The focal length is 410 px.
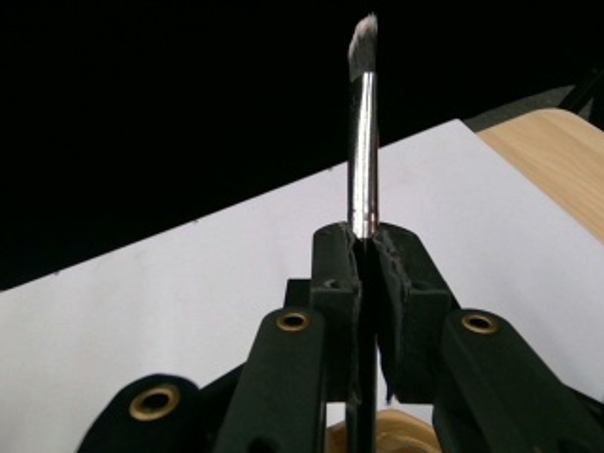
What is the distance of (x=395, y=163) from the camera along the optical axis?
341mm

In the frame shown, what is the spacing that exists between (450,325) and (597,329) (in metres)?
0.193

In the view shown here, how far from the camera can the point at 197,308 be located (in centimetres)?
29.2

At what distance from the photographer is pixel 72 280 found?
348mm

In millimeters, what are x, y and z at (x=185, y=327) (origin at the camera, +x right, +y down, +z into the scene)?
(-79, 69, 284)

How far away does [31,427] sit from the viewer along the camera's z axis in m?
0.262

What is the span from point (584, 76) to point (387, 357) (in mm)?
1278

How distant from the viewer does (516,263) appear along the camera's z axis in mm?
247

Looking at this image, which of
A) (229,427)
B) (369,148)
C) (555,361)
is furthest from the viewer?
(555,361)

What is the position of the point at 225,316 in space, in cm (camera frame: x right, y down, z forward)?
(-5.2, 6.1, 28.1)

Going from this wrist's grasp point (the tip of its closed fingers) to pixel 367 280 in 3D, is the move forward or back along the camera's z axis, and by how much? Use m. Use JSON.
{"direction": "back", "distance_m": 0.018}

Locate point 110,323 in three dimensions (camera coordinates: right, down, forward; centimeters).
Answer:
(-13.9, 7.1, 30.4)

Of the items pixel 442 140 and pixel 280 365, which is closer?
pixel 280 365

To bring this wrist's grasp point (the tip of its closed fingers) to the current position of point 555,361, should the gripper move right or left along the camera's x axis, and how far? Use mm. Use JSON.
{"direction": "right", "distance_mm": 115}

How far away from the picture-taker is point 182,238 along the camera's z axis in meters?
0.349

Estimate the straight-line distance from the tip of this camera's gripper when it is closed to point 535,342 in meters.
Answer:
0.158

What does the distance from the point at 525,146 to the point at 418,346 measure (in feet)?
1.101

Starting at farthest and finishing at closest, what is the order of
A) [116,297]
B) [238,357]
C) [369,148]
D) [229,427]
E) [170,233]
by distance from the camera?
[170,233]
[116,297]
[238,357]
[369,148]
[229,427]

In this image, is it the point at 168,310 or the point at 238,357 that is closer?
the point at 238,357

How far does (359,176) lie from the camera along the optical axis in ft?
0.335

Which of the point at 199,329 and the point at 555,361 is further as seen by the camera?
the point at 199,329

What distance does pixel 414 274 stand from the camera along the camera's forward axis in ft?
0.256

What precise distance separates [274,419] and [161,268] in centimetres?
30.0

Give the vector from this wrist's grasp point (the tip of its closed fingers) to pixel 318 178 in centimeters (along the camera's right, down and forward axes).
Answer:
(0.0, -4.8, 24.5)

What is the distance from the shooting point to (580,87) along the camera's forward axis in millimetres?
1009

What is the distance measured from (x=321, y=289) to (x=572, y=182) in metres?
0.313

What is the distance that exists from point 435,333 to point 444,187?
25.3 cm
